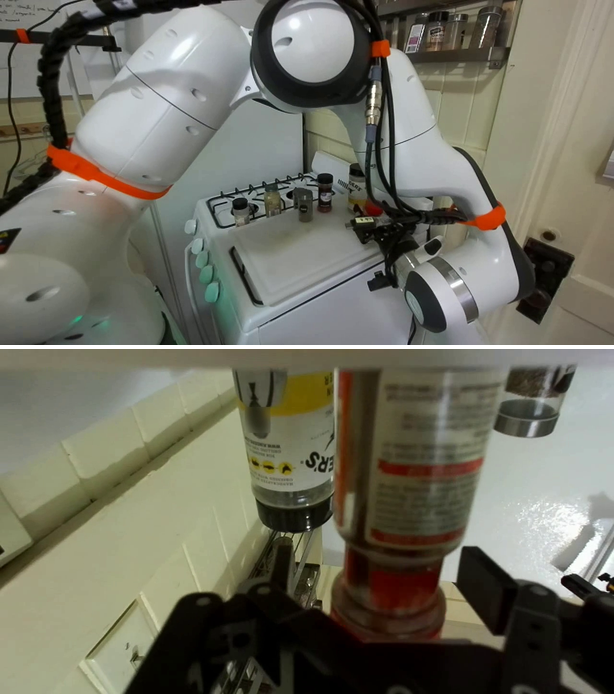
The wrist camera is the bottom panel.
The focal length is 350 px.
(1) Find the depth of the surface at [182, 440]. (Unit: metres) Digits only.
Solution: 0.401
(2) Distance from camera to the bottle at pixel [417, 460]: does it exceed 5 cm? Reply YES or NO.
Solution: YES
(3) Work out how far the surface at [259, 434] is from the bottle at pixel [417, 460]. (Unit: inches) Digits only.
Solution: 6.3
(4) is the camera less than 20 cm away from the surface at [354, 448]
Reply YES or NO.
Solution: YES
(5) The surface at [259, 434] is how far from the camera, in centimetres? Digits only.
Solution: 22.6
